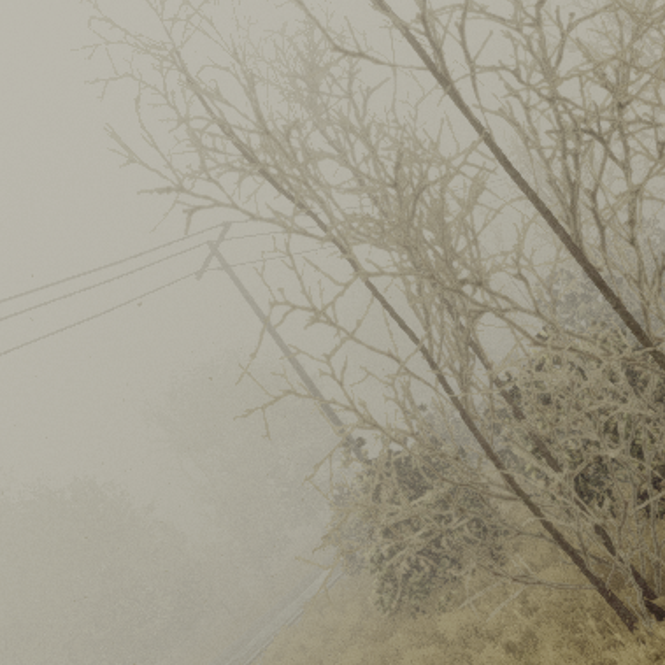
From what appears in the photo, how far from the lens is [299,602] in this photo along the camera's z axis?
76.3 feet

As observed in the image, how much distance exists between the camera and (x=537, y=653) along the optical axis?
6.84 m

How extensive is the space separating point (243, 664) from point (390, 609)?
11049 millimetres

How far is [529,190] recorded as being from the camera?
5.56m

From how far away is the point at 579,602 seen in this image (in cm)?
831

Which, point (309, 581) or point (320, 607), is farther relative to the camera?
point (309, 581)

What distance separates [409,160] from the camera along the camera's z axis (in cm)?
723

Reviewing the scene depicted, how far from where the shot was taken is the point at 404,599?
12854mm

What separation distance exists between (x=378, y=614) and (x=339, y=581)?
7.67 meters

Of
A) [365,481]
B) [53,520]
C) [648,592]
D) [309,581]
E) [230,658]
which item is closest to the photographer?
[648,592]

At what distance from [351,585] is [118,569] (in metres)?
17.7

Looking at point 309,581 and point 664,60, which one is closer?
point 664,60

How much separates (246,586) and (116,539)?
65.2ft

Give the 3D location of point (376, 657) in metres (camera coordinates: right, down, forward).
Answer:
(0.84, 6.21, 10.57)

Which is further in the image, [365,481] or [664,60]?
[365,481]

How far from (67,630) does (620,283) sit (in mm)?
32759

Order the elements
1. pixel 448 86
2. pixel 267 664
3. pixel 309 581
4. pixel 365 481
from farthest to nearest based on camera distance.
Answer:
pixel 309 581 > pixel 267 664 > pixel 365 481 > pixel 448 86

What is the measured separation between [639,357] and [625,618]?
13.6 feet

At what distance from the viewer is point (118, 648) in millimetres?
29875
